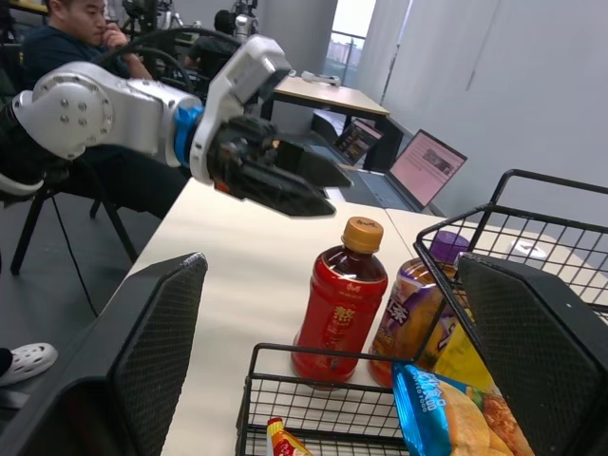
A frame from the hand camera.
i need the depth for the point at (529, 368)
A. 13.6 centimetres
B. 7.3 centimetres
B.
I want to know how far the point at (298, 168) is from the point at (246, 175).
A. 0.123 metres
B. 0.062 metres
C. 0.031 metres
B.
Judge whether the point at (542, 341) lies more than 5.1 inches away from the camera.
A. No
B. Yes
A.
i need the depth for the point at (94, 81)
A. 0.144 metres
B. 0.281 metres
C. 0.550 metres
B.
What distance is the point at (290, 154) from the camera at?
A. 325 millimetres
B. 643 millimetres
A.
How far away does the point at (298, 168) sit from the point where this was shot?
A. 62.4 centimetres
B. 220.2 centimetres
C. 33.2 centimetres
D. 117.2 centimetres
C.
